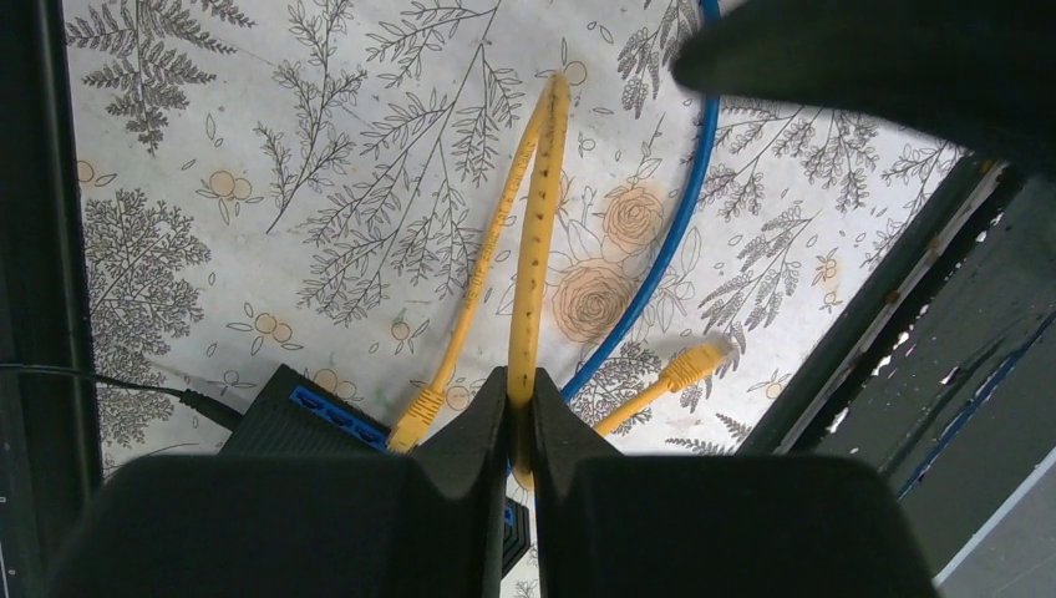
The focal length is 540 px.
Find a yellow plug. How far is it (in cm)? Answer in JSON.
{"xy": [697, 361], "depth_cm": 25.4}
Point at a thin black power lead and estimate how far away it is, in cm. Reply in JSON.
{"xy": [199, 401], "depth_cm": 23.5}
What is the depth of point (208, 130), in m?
0.21
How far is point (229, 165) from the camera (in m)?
0.21
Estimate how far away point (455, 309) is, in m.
0.24
